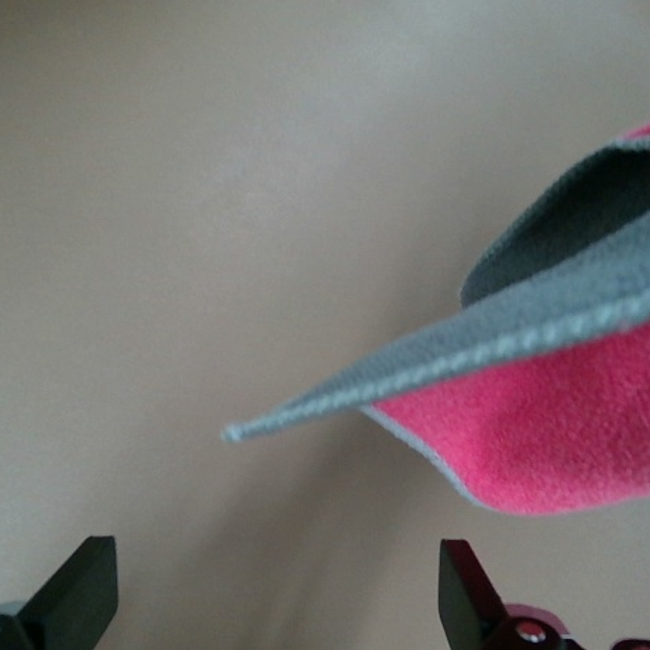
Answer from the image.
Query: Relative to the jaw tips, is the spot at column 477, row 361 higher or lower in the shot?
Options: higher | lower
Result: higher
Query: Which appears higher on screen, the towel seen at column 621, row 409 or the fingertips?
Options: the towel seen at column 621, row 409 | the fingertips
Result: the towel seen at column 621, row 409
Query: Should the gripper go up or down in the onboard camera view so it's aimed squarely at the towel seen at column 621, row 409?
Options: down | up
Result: up
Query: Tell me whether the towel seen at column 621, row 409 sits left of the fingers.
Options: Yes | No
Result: No
